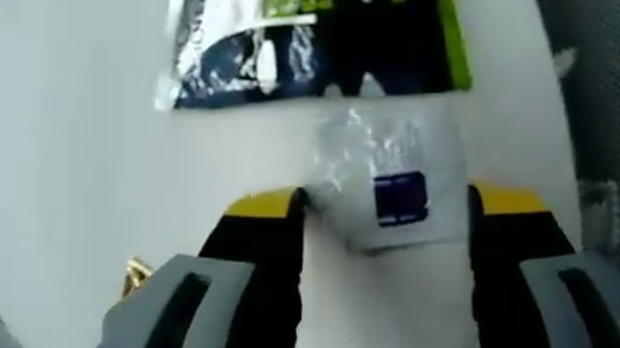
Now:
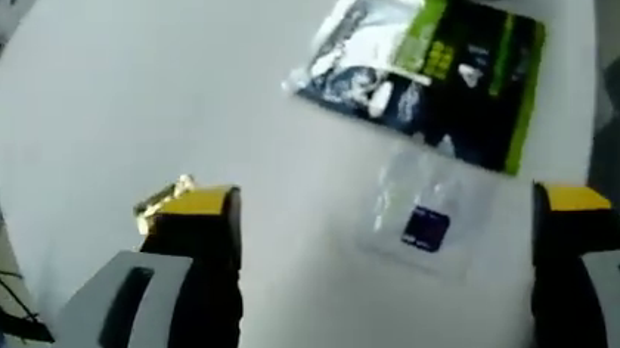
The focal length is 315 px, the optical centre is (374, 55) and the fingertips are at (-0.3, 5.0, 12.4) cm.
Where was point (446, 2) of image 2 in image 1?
out of view
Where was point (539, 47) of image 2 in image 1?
out of view
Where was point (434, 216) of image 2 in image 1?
[402, 178]
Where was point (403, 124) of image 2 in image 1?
[307, 85]
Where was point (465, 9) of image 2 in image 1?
out of view
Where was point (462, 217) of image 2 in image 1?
[435, 164]
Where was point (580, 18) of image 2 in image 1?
out of view
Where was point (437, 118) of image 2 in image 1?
[345, 58]
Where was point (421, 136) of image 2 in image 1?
[336, 89]
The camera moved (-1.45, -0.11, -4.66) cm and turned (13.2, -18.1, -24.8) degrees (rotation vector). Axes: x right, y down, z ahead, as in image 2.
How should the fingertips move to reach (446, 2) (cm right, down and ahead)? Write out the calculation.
In image 1: out of view, so can't triangulate
Depth by eye ≈ 23.1 cm
Right of the camera ≈ 5.4 cm
Down from the camera ≈ -4.0 cm
From the fingertips = (right, down, depth) − fingertips = (5.4, -4.0, 23.1) − (-0.3, 5.0, 12.4) = (5.7, -9.0, 10.7) cm
Would closing now pinch that exact spot? no
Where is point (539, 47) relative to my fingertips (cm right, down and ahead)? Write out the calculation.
In image 1: out of view, so can't triangulate
Depth by eye ≈ 20.0 cm
Right of the camera ≈ 11.6 cm
Down from the camera ≈ -0.5 cm
From the fingertips = (right, down, depth) − fingertips = (11.6, -0.5, 20.0) − (-0.3, 5.0, 12.4) = (11.9, -5.5, 7.6) cm
Would closing now pinch that exact spot? no
